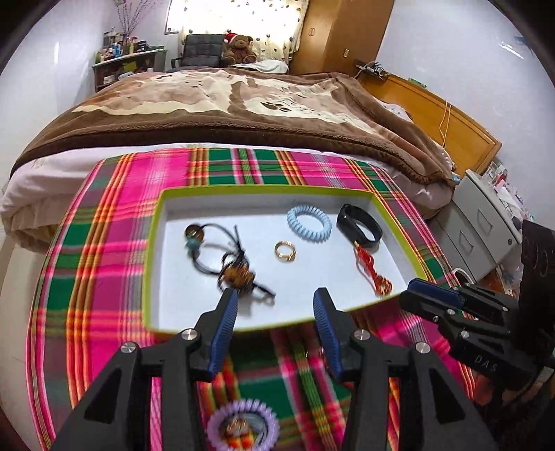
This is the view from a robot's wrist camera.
Tell me: the green-rimmed tray located at <154, 222> or point <410, 126>, which is nearer the camera? Tell me briefly.
the green-rimmed tray located at <154, 222>
What's the depth of the plaid cloth located at <104, 243> in this frame? (Unit: cm) Tell me briefly.
Roughly 17.8 centimetres.
distance camera point <197, 202>
(Unit: cm) Tell me briefly.
Somewhere near 22.3 centimetres.
Calculate the distance from the green-rimmed tray located at <154, 222> to point <217, 384>. (Unit: cm) Answer in a sentence.
It's about 15.0 centimetres.
From this vantage point, how far off is point <206, 351>? (Unit: cm) Tell me briefly.
Somewhere near 7.2 centimetres.
Need to know the nearer one: point <217, 384> or point <407, 315>. Answer in a sentence.
The closer one is point <217, 384>.
